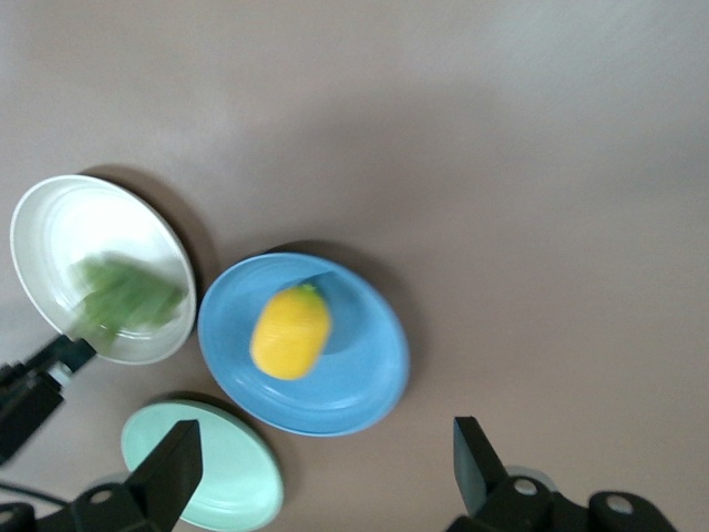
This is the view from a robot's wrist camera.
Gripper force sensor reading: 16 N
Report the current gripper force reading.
16 N

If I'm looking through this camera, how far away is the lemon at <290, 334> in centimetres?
around 33.5 centimetres

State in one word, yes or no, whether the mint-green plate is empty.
Yes

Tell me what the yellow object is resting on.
The blue plate

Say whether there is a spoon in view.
No, there is no spoon in view.

